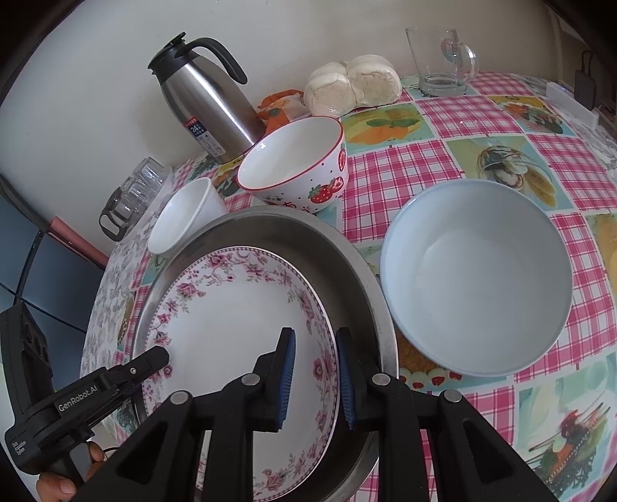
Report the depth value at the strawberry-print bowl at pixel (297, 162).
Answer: Depth: 26.0 centimeters.
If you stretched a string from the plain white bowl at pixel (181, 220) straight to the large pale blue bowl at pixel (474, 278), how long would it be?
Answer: Around 34.8 centimeters, point to point.
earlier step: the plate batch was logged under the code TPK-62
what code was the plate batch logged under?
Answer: the plate batch was logged under TPK-62.
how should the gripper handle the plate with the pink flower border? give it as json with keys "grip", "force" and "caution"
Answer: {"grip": "pinch the rim with one finger on each side", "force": "gentle but firm enough to stop it slipping", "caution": "it looks breakable, so lift slowly and avoid knocking the metal basin"}
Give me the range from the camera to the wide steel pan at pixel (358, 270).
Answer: About 11.8 centimeters.
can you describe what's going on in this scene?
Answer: a black gripper is reaching toward a flower-bordered plate in a round metal basin on a table. around it are several bowls, a steel jug, clear glassware and a white bundle. the table covering has pink checks and food pictures.
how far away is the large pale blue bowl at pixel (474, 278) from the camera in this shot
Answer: The depth is 12.1 centimeters.
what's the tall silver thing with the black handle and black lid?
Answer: it's a steel thermos jug.
